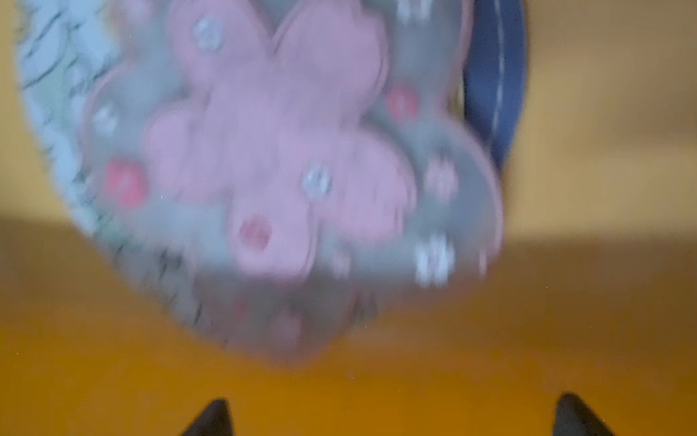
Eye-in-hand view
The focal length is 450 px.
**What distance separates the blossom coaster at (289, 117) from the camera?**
152 mm.

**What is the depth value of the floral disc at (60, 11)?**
172 mm.

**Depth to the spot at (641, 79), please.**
118 mm.

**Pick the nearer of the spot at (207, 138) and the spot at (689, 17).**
The spot at (689, 17).

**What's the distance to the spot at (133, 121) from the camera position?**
176 mm.

